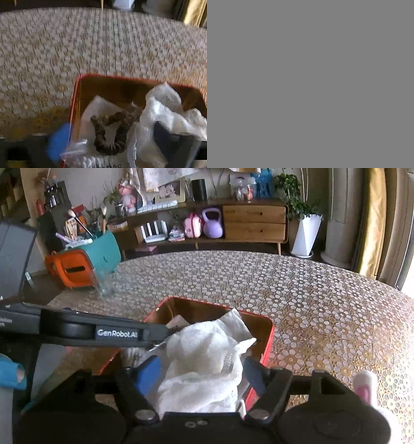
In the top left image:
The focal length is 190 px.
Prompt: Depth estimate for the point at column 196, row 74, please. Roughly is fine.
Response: Approximately 38 cm.

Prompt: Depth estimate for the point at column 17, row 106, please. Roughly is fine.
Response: Approximately 27 cm.

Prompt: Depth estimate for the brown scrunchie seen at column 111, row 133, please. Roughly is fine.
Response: Approximately 20 cm.

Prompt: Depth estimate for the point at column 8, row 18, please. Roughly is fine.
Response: Approximately 44 cm.

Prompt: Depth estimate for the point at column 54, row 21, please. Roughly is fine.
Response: Approximately 45 cm.

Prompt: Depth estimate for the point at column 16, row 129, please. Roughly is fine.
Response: Approximately 25 cm.

